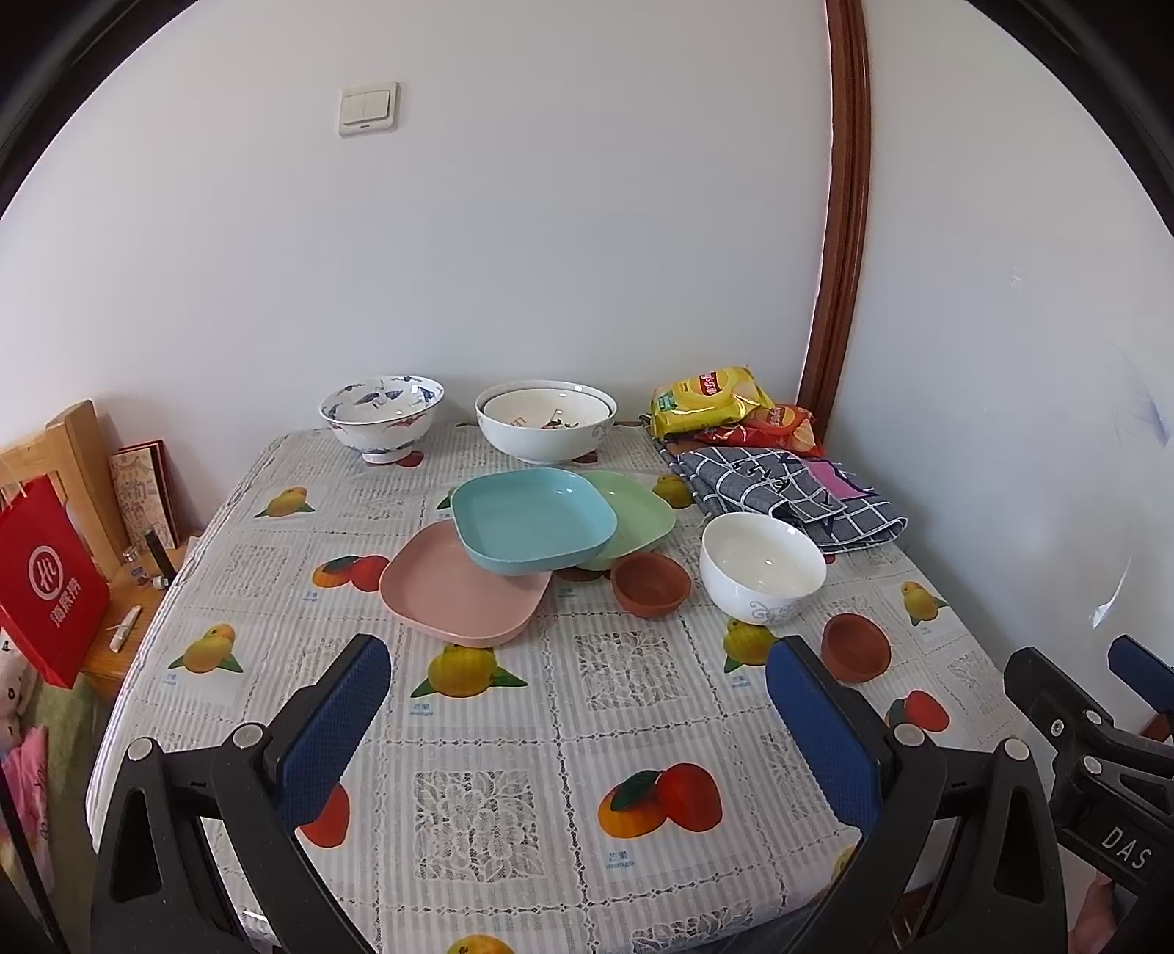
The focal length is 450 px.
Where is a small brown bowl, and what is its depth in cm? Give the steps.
Pixel: (650, 584)
Edge pixels: (612, 585), (690, 585)
Apparent size = 690 - 612 = 78 px
Physical size ≈ 7.0 cm
Depth = focal length × physical size / apparent size = 450 × 7.0 / 78 = 40.4 cm
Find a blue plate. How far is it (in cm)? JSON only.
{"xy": [540, 518], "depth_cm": 44.0}
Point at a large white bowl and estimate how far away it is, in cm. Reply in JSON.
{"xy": [760, 564], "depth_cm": 41.9}
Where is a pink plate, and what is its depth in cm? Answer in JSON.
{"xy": [430, 588], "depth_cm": 38.8}
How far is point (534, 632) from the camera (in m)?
0.366
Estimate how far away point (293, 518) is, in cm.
46.1
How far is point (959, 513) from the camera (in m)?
0.493
